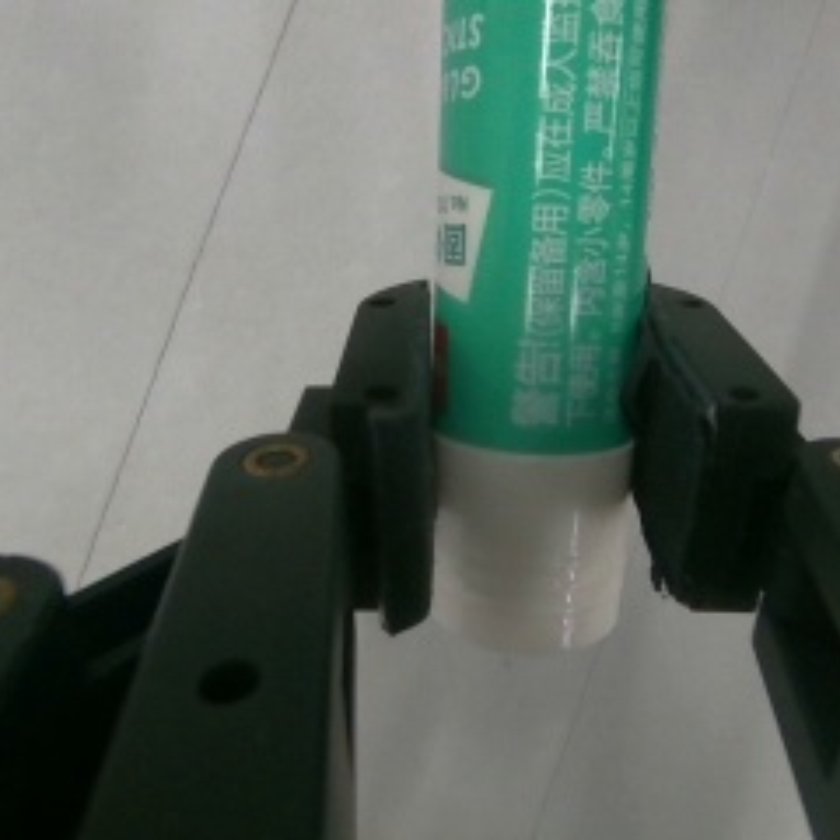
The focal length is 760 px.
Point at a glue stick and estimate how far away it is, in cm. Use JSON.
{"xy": [551, 61], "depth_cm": 6.9}
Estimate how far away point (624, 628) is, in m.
0.143
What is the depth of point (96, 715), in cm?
6.3
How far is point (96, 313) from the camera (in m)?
0.131
